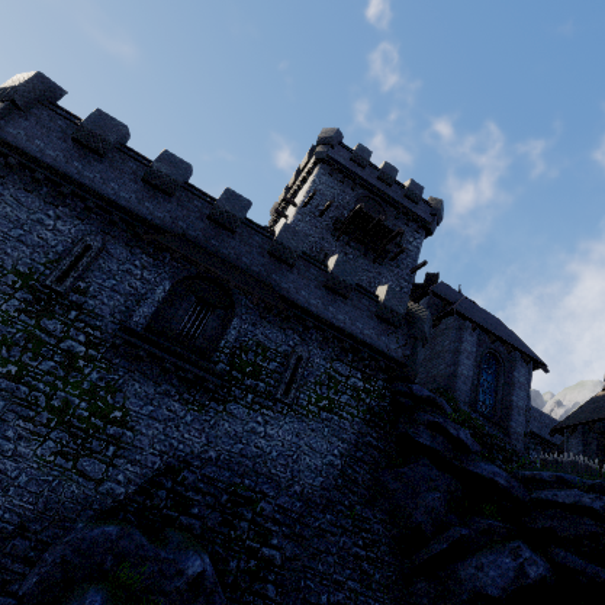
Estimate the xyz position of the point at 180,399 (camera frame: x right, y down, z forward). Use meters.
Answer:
(-4.34, 3.53, 17.86)

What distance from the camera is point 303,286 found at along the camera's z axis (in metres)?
21.6

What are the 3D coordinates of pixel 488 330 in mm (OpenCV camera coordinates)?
(10502, 1549, 25079)

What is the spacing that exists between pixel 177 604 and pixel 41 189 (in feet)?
49.8

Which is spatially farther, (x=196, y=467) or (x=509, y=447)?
(x=509, y=447)

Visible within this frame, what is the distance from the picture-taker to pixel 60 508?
15.3 meters

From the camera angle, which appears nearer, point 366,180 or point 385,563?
point 385,563

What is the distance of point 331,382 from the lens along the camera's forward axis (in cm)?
2060

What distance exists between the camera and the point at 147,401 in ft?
57.2

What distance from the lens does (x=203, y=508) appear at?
16331mm

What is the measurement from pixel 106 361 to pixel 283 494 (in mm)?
7951

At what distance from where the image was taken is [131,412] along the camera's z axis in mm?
17079

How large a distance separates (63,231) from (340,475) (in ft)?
46.9

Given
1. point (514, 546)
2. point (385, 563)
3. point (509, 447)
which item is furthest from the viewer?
point (509, 447)

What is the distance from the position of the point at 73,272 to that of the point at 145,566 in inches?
408

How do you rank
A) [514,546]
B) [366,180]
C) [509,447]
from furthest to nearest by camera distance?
[366,180]
[509,447]
[514,546]

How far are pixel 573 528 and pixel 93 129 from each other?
2478 cm

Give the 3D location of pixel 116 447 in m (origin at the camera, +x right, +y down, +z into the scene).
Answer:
(-6.03, 4.78, 16.50)

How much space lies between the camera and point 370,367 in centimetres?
2171

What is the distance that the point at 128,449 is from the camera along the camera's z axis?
16.6 m

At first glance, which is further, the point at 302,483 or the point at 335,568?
the point at 302,483

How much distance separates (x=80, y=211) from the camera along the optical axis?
19239mm

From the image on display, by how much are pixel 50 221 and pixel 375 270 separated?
64.3 ft
